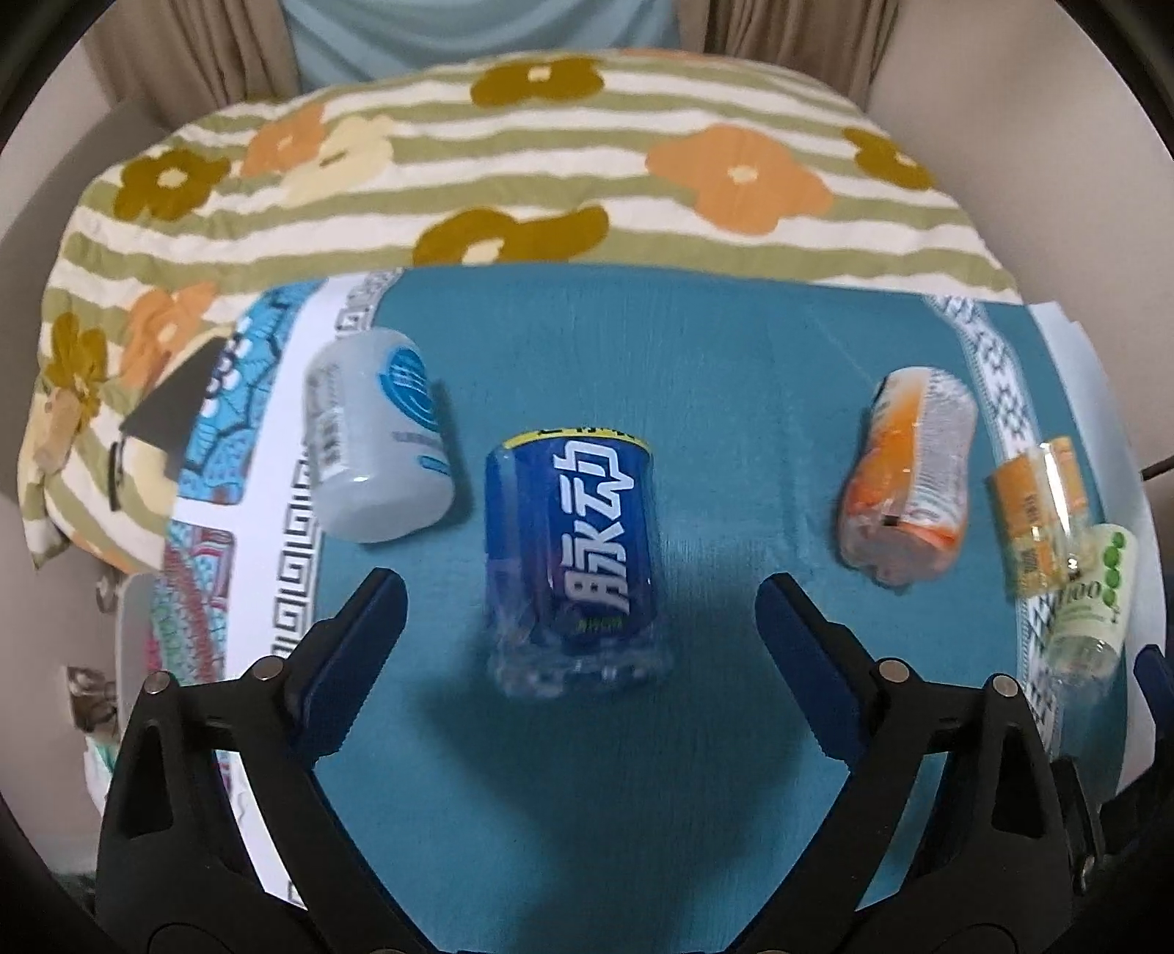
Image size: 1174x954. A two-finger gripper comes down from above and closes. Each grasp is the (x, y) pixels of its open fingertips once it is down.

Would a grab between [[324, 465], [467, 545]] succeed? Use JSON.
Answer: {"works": false, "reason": "finger_hits_object"}

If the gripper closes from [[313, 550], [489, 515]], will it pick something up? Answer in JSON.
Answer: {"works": false, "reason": "slips"}

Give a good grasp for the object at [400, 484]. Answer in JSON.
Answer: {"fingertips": [[300, 446], [470, 418]]}

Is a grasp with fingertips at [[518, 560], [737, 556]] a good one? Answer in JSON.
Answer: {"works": false, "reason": "finger_hits_object"}

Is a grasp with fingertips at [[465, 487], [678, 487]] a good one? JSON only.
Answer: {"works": true}

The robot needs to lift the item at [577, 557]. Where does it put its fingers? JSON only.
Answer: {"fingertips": [[463, 570], [683, 565]]}

